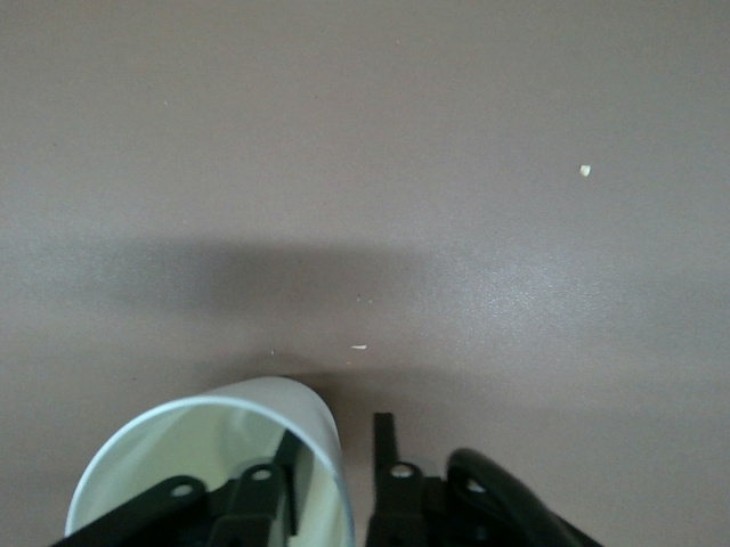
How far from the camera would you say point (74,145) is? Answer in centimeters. approximately 20.2 cm
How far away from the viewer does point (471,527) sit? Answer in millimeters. approximately 103 mm
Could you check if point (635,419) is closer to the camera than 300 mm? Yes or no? yes
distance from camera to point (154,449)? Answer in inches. approximately 5.8 in
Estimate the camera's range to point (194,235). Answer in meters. approximately 0.198 m
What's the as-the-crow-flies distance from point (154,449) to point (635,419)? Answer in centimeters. approximately 19.2 cm
